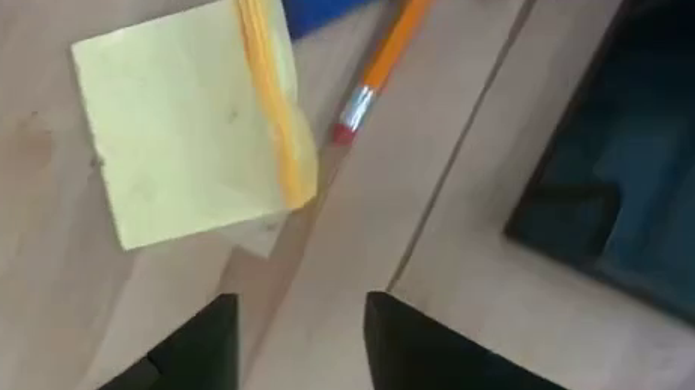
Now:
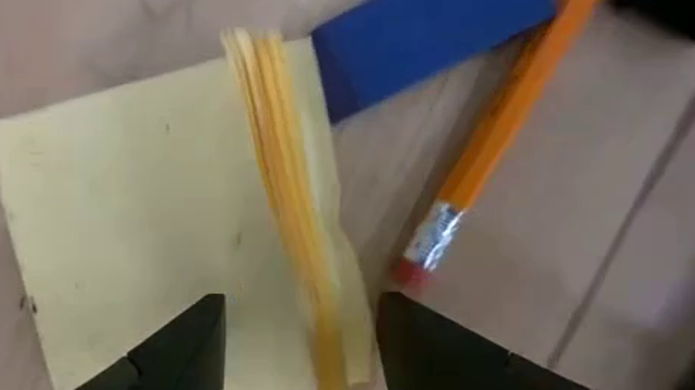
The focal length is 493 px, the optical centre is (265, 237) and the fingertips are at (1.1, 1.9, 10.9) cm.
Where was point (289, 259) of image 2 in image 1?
[266, 125]
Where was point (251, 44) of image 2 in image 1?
out of view
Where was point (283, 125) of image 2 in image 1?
[262, 40]
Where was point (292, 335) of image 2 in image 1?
[267, 176]
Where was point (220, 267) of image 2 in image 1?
[222, 133]
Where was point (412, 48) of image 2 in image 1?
out of view
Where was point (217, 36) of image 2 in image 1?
out of view
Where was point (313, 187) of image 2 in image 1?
[281, 79]
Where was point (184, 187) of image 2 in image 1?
[199, 82]
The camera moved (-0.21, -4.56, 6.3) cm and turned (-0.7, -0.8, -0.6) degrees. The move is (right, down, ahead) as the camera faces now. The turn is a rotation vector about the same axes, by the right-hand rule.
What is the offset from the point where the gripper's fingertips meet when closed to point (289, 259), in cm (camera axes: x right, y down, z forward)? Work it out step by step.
Match in image 1: (266, 125)
Lens distortion: small
With the camera's turn undone = (266, 125) rotated by (0.7, 0.8, 0.6) degrees = (274, 119)
Parallax in y = 119 - 259 = -140 px
Pixels from centre = 119 - 237 = -118 px
Depth = (focal length × move down - pixels from centre × move ahead) / parallax = (493 × (-4.56) - (-118) × 6.3) / (-140) = (-2248.08 - (-743.4)) / (-140) = -1504.68 / (-140) = 10.7 cm
Right of the camera = (x - centre x) × depth / focal length = (289 - 265) × 10.7 / 493 = 0.5 cm
Down from the camera = (y - centre y) × depth / focal length = (259 - 237) × 10.7 / 493 = 0.5 cm
Offset = (right, down, depth) - fingertips = (0.5, 0.5, 10.7) - (1.1, 1.9, 10.9) = (-0.6, -1.4, -0.2) cm
Would the fingertips close on that exact spot? maybe
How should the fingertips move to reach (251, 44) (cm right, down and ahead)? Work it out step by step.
Match in image 1: out of view, so can't triangulate
Depth ≈ 9.8 cm
Right of the camera = (x - centre x) × depth / focal length = (251 - 265) × 9.8 / 493 = -0.3 cm
Down from the camera = (y - centre y) × depth / focal length = (44 - 237) × 9.8 / 493 = -3.8 cm
Offset = (right, down, depth) - fingertips = (-0.3, -3.8, 9.8) - (1.1, 1.9, 10.9) = (-1.4, -5.7, -1.1) cm
Would the fingertips close on that exact spot? no
